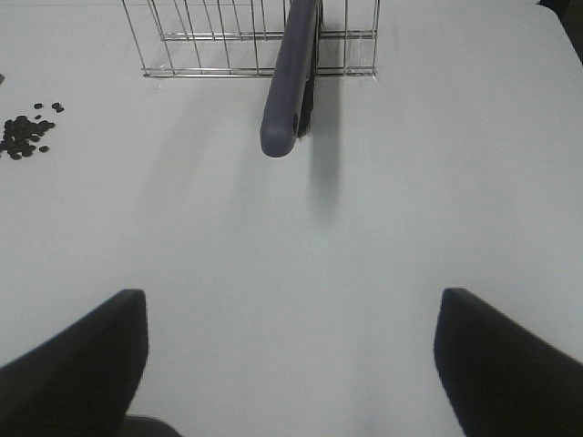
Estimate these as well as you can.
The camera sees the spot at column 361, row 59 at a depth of 23.4 inches.
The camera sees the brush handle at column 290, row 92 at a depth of 14.7 inches.
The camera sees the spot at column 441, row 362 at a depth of 4.6 inches.
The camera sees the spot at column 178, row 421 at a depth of 13.7 inches.
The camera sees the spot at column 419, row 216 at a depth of 17.5 inches.
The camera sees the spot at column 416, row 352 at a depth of 14.5 inches.
